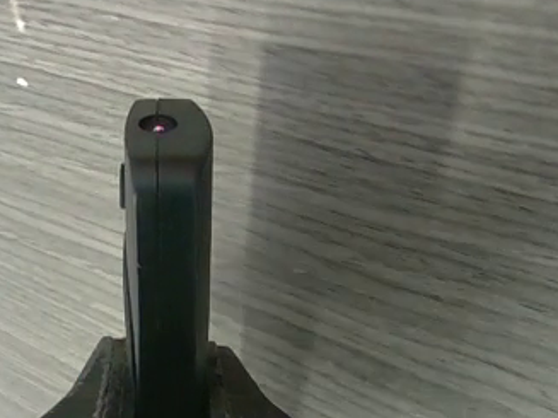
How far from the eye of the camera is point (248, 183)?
0.484ft

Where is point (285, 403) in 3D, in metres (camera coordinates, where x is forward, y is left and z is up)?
(0.161, -0.002, -0.047)

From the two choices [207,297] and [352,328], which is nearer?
[207,297]

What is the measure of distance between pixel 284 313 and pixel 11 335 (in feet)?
0.36

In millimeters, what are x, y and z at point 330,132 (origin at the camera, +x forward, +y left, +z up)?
(135, -10, 15)

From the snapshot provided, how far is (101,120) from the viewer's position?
164mm

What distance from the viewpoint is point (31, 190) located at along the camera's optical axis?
0.18 m

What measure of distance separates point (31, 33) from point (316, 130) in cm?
8.1

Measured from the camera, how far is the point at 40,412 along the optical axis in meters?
0.22

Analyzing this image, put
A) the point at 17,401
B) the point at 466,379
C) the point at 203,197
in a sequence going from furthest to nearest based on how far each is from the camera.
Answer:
the point at 17,401 → the point at 466,379 → the point at 203,197

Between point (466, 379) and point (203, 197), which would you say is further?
point (466, 379)

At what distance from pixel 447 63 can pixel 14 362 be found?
17.1 centimetres

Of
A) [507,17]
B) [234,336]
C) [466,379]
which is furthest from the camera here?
[234,336]

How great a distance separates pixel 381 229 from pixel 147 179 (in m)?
0.06

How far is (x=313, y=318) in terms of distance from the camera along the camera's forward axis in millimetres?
150

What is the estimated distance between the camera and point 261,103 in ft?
0.46

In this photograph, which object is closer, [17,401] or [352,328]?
[352,328]

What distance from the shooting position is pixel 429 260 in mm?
132

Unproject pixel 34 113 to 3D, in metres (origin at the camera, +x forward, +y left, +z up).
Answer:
(0.175, 0.065, 0.026)

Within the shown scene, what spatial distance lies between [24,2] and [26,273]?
0.261 ft

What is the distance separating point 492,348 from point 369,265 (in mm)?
28

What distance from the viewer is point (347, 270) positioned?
142 mm

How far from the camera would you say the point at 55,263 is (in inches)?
7.46
